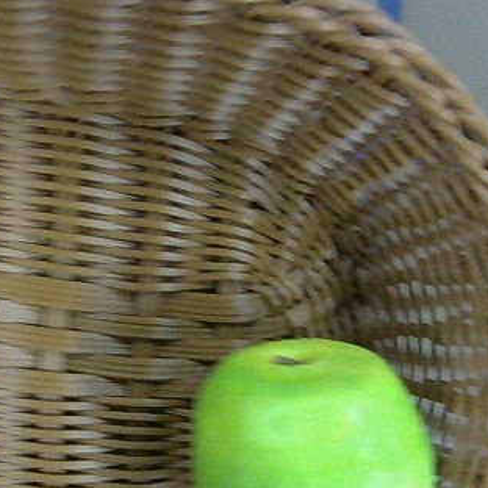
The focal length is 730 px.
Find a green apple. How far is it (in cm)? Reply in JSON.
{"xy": [315, 455], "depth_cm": 21.9}
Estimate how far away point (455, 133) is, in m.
0.232
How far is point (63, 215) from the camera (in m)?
0.269
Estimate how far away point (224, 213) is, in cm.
27.9
